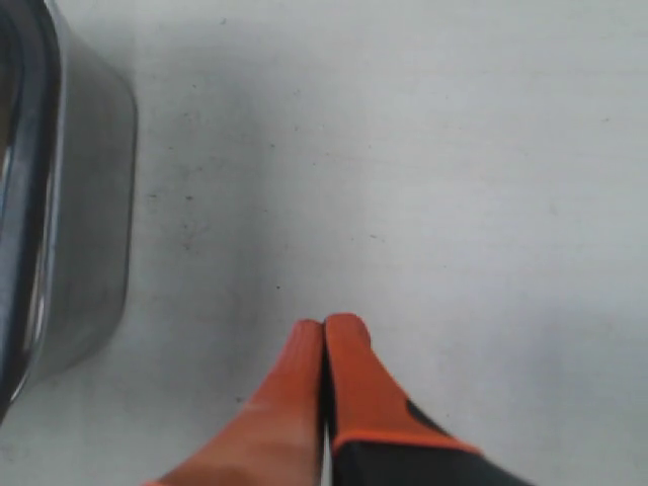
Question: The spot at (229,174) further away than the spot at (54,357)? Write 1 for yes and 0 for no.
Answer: 1

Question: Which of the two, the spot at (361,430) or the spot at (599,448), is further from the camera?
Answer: spot at (599,448)

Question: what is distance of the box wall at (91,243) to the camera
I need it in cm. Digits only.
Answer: 18.2

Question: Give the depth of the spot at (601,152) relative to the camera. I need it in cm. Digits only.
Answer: 18.5

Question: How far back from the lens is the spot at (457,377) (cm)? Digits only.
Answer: 18.5

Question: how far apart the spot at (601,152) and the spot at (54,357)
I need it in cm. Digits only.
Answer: 20.5

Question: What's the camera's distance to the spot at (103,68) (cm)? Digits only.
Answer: 19.2

